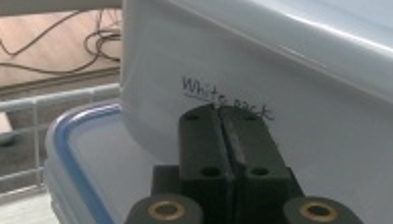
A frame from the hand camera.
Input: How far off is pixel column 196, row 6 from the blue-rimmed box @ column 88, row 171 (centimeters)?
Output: 6.2 cm
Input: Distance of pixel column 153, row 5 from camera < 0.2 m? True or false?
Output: True
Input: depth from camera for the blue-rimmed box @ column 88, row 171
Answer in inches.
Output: 5.5 in
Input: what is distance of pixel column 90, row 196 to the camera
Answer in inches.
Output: 5.0 in
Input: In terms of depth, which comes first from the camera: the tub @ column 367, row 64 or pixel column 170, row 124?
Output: The tub @ column 367, row 64
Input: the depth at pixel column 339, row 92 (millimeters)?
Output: 108 mm
